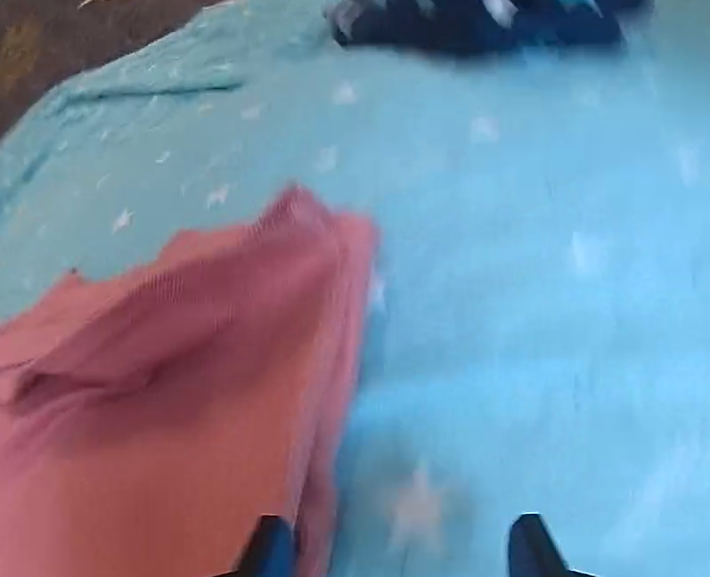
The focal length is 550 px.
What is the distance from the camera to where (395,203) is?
0.313m

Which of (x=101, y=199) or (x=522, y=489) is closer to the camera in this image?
(x=522, y=489)

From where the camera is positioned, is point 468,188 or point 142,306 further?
point 468,188

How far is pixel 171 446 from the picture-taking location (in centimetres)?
21.0

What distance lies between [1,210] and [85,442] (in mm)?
1028

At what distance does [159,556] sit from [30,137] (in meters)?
1.269

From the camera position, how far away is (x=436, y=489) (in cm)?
18.2

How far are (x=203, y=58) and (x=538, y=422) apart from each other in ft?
2.933

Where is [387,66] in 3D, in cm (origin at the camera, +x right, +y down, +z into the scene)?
(2.6, -21.0, 48.8)

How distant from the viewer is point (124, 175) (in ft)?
1.805

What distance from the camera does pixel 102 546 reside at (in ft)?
0.601

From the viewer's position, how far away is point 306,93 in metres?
0.503

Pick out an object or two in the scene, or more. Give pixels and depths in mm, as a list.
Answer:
- pink garment (114, 403): 243 mm

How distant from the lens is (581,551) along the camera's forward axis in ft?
0.496

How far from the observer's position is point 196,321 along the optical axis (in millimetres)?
250

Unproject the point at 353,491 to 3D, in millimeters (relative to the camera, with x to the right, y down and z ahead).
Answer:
(-1, 74, 191)

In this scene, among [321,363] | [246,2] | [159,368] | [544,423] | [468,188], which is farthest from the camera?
[246,2]

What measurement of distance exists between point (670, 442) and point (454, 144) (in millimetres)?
235
